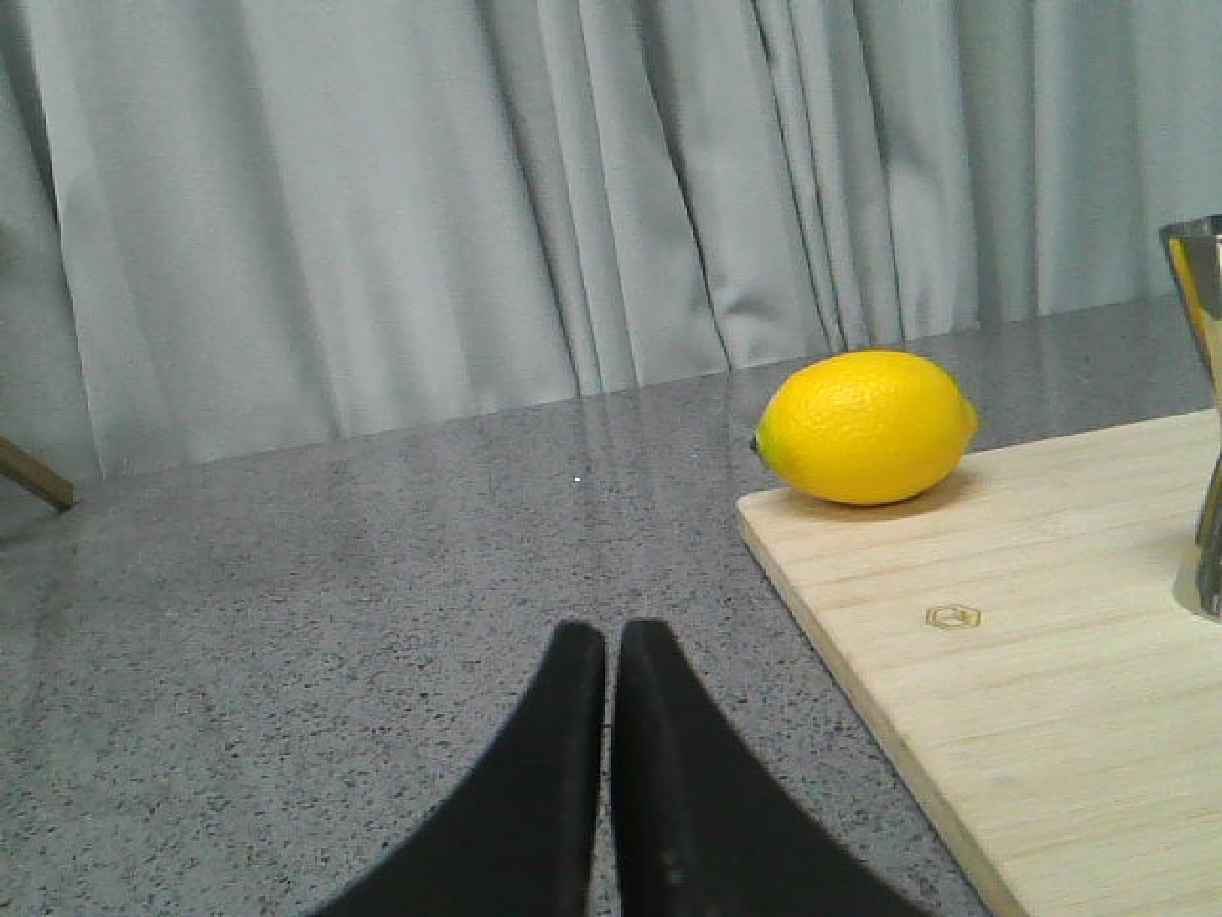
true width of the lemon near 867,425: 9.0 cm.
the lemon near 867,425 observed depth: 37.3 cm.
